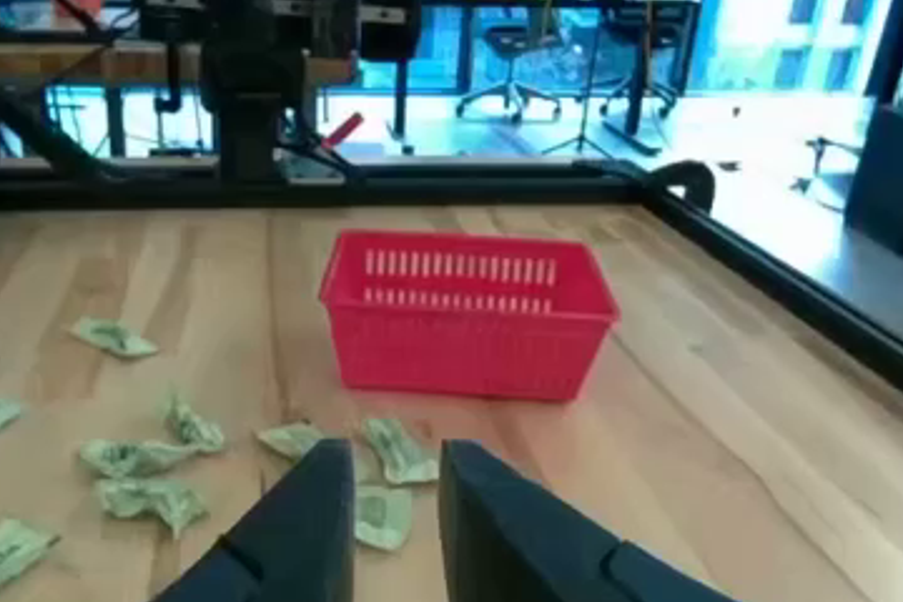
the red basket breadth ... 142 mm
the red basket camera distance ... 405 mm
